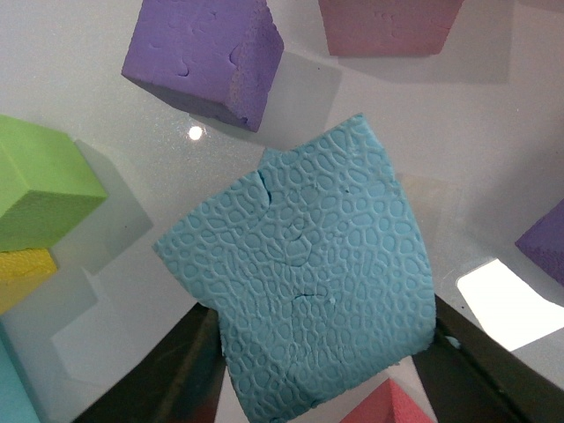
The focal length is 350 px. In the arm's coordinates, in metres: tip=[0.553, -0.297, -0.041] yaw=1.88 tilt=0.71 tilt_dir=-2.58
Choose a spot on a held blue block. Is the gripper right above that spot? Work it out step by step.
Held blue block: at (309, 282)
Where the gripper would land: (312, 290)
Offset right in the image ≈ 0.002 m
Offset up in the image ≈ 0.003 m
Image right, in the arm's axes = (cos(yaw), sin(yaw)) = (cos(1.88), sin(1.88)) = (-0.304, 0.953)
Image up, in the arm's axes = (-sin(yaw), cos(yaw)) = (-0.953, -0.304)
Move = offset right × image right + offset up × image up = 0.002 × (-0.304, 0.953) + 0.003 × (-0.953, -0.304) = (-0.003, 0.001) m
Goal = tip + move = (0.553, -0.297) + (-0.003, 0.001) = (0.550, -0.296) m
Distance to move = √((-0.003)² + 0.001²) = 0.003 m
Lined up (within 0.02 m)? 0.003 < 0.02, so yes
